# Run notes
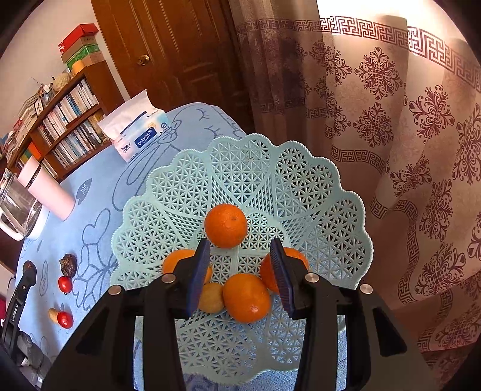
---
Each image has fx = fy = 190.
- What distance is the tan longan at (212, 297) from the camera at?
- 12.8 cm
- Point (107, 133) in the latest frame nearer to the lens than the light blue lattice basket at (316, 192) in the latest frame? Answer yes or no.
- no
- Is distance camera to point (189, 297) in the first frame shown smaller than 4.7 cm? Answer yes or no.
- no
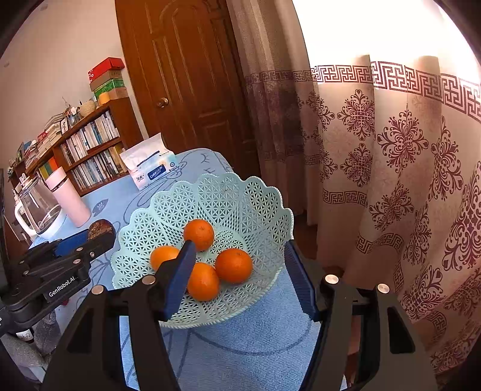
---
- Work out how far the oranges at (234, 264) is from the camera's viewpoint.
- 16.8 cm
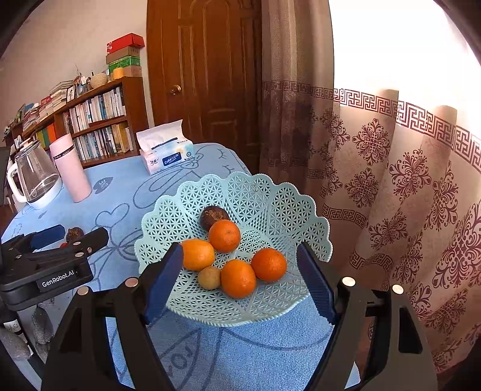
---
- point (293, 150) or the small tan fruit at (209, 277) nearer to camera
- the small tan fruit at (209, 277)
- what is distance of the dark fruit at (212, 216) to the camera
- 24.4 cm
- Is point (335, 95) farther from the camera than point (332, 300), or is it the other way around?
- point (335, 95)
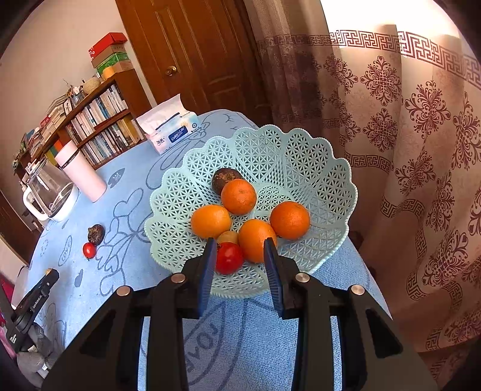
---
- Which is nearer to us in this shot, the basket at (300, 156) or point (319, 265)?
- point (319, 265)
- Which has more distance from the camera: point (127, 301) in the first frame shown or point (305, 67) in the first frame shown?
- point (305, 67) in the first frame shown
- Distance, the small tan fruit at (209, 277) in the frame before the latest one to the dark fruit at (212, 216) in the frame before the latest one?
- 8.9 cm
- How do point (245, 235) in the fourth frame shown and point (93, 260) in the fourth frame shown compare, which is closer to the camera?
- point (245, 235) in the fourth frame shown
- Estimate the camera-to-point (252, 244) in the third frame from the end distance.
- 21.9 cm
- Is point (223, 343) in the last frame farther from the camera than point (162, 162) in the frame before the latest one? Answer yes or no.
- no
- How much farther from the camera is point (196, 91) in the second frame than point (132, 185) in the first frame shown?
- 80.3 cm
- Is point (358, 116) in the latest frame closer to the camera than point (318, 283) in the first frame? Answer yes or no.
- no
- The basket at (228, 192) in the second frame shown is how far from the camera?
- 26.6 cm
